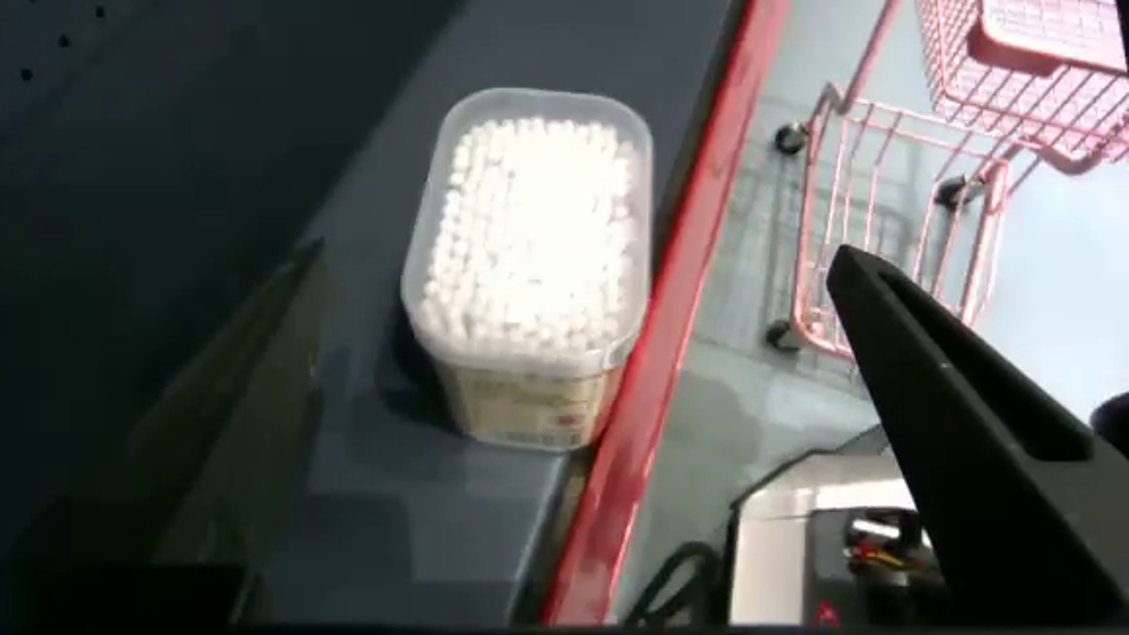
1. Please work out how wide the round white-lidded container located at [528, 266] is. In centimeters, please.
6.3
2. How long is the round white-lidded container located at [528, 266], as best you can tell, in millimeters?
111
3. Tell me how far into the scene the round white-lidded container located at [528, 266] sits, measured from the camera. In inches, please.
6.5
